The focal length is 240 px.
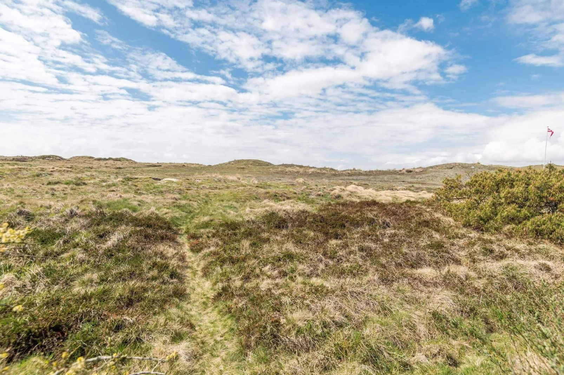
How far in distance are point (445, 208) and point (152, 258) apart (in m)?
17.3

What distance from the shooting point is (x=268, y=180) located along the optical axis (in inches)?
1794

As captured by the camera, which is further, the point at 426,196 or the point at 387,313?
the point at 426,196

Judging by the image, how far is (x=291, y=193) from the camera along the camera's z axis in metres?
28.4

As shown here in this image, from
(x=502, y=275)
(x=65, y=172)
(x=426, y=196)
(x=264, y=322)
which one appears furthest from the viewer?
(x=65, y=172)

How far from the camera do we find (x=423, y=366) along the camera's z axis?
16.9 ft

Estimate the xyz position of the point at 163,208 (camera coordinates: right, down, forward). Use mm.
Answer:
(-8471, 1523, 17062)

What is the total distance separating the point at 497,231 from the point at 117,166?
80.7m

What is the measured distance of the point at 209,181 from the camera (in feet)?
119

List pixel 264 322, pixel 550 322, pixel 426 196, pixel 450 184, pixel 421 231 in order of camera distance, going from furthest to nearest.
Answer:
pixel 426 196 > pixel 450 184 > pixel 421 231 > pixel 264 322 > pixel 550 322

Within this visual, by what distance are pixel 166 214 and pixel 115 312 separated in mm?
10106

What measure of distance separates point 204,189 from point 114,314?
21184 millimetres

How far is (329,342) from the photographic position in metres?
5.89

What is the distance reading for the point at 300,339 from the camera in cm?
603

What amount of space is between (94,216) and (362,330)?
564 inches

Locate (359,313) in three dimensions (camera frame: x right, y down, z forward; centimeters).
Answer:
(227, 367, 693)

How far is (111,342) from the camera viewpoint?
18.0 ft

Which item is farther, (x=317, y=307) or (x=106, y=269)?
(x=106, y=269)

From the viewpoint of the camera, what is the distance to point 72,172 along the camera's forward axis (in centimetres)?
3959

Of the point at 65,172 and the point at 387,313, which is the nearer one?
the point at 387,313

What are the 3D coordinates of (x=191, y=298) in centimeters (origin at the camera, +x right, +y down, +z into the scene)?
(-313, 387, 828)

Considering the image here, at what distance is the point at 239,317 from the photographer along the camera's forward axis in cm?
714

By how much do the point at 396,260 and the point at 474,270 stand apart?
2.61 m
